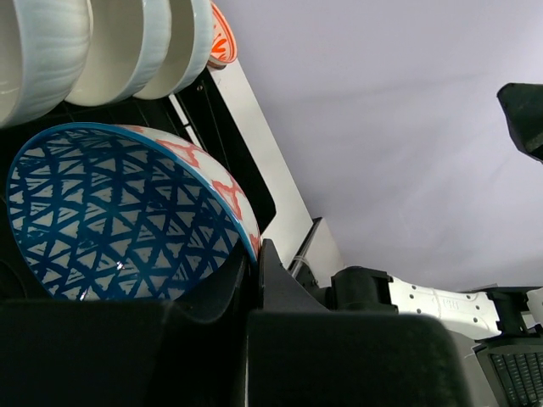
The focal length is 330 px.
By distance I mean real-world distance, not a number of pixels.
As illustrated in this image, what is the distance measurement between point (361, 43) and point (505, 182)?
0.388m

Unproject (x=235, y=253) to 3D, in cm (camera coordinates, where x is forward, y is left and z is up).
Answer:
(12.2, 1.3, -1.8)

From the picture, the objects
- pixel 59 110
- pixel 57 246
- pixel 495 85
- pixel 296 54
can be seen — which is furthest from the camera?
pixel 296 54

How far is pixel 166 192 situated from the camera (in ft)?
0.563

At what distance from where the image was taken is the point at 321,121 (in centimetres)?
70.9

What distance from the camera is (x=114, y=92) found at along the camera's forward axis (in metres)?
0.217

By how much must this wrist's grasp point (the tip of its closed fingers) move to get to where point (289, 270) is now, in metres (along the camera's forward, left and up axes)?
(0.440, -0.040, -0.097)

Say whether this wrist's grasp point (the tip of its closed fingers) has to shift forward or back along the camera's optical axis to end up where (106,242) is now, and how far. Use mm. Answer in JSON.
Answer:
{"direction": "forward", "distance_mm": 29}

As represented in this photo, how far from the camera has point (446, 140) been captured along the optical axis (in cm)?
64.5

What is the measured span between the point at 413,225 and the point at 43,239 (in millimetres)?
714

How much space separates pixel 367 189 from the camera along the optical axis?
0.733 metres

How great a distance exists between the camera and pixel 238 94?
619 millimetres

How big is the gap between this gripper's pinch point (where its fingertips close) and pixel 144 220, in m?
0.071

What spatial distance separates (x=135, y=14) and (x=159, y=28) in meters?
0.018

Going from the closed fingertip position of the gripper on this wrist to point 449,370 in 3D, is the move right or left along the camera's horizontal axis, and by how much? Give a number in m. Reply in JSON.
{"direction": "right", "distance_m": 0.022}

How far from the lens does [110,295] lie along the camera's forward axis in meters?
0.176

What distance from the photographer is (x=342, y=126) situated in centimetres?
69.9

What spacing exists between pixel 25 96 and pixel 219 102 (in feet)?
0.696

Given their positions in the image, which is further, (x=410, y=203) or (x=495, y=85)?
(x=410, y=203)

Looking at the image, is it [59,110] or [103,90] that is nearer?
[103,90]

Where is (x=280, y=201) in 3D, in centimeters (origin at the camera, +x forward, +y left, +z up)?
(63.6, -1.9, 0.8)

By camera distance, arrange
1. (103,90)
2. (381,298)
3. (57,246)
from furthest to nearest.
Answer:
(381,298)
(103,90)
(57,246)

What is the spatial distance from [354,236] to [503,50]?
1.494 ft

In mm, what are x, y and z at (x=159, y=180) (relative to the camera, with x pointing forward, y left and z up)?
(167, 55, 13)

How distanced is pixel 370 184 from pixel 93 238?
2.094ft

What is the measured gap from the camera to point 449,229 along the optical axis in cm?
70.9

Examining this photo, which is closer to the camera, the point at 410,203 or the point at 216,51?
the point at 216,51
